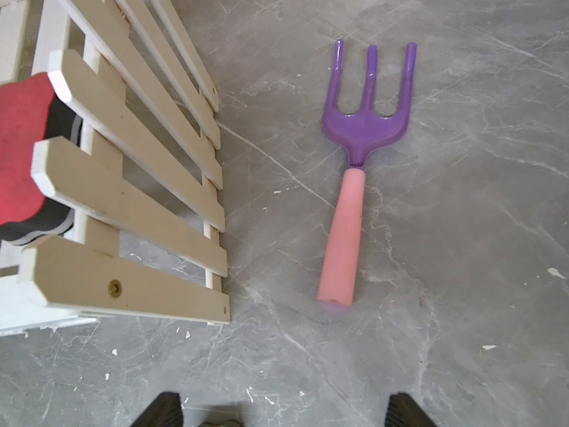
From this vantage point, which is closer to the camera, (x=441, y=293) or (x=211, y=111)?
(x=441, y=293)

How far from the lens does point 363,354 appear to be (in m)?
0.225

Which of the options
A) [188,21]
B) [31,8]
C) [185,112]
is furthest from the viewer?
[188,21]

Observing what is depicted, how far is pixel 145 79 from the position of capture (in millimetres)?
178

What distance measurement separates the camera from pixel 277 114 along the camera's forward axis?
303 mm

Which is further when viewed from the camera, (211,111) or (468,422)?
(211,111)

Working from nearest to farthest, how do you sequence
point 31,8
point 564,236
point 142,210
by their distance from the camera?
point 142,210
point 31,8
point 564,236

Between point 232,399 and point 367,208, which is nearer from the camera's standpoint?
point 232,399

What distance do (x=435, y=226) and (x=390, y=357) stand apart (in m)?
0.098

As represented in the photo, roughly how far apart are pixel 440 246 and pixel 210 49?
290 millimetres

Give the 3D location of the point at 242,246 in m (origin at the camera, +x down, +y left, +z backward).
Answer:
(0.027, 0.035, -0.266)

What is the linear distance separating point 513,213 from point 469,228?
0.108 ft

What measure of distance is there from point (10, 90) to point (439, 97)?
29.6 centimetres

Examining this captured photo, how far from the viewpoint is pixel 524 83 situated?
271mm

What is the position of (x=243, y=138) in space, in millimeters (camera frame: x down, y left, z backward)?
(-65, 38, -301)

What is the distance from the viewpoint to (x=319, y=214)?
0.264 meters

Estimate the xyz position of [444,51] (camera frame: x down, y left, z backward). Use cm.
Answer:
(-13.4, -14.3, -29.4)

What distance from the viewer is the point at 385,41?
0.309m

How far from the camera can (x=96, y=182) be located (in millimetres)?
123

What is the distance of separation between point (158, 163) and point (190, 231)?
0.045 metres

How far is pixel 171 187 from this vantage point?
192mm

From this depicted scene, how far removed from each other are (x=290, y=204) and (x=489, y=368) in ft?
0.585

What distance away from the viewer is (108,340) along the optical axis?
259 millimetres
